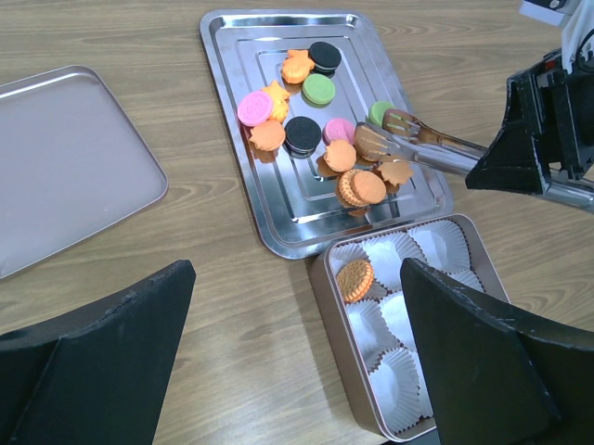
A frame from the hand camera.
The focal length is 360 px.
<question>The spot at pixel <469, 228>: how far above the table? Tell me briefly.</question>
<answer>The spot at pixel <469, 228> is 5.1 cm above the table.</answer>
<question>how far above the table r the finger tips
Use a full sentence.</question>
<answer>To bring its tips level with the table, the hand must descend 23.0 cm.</answer>
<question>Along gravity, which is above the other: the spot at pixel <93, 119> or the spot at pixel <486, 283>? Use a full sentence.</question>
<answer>Of the spot at pixel <93, 119> and the spot at pixel <486, 283>, the spot at pixel <486, 283> is higher.</answer>
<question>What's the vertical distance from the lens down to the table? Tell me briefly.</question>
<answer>The camera is 37.1 cm above the table.</answer>
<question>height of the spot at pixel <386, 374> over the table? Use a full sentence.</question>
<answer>Relative to the table, the height of the spot at pixel <386, 374> is 2.8 cm.</answer>
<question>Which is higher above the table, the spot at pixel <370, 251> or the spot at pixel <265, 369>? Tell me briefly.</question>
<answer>The one that's higher is the spot at pixel <370, 251>.</answer>
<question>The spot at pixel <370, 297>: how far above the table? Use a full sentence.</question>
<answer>Relative to the table, the height of the spot at pixel <370, 297> is 3.0 cm.</answer>
